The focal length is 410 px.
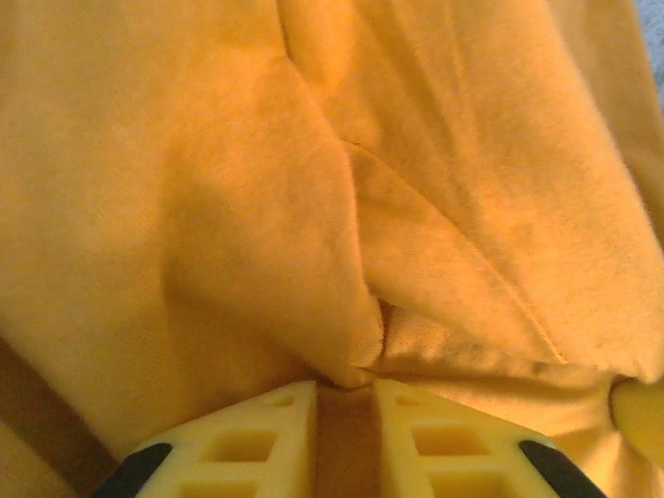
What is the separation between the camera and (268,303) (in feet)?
0.251

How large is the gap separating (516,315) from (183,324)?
0.219ft

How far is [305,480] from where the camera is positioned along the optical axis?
68mm

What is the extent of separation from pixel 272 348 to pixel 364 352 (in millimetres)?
19

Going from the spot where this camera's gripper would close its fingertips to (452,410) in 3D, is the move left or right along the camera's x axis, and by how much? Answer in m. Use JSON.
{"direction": "right", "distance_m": 0.020}

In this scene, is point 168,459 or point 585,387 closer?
point 168,459

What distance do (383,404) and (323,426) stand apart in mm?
15

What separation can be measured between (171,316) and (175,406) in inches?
0.67

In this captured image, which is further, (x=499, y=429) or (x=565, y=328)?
(x=565, y=328)

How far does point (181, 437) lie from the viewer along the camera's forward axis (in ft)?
0.216

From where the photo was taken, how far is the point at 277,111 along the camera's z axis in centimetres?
7.4

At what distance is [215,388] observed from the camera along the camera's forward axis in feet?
0.256

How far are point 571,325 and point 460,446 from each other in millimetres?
38

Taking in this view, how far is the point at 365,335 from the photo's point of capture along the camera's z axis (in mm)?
82

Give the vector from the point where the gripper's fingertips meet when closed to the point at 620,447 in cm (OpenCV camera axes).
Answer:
(7.4, 1.7, 1.4)

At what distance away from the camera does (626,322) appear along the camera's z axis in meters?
0.089

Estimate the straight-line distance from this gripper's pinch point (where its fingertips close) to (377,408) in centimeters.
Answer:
1.7

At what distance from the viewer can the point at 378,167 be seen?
0.273 feet

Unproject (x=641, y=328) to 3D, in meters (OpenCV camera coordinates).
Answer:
(0.068, 0.018, 0.090)

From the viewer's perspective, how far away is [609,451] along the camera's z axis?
0.106 meters

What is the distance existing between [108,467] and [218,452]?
2.6 centimetres

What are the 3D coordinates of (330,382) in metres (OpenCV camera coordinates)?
(-0.001, 0.028, 0.085)

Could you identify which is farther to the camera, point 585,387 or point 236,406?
point 585,387

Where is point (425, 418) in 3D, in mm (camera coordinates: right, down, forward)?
(16, 30, 71)
